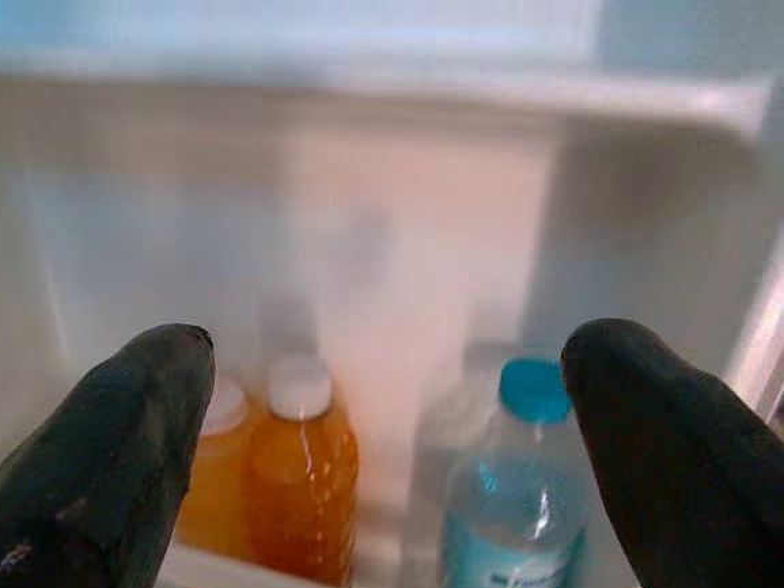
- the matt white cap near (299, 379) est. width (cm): 3.0
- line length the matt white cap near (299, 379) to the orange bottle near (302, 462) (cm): 3.9
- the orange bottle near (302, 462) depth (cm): 25.2
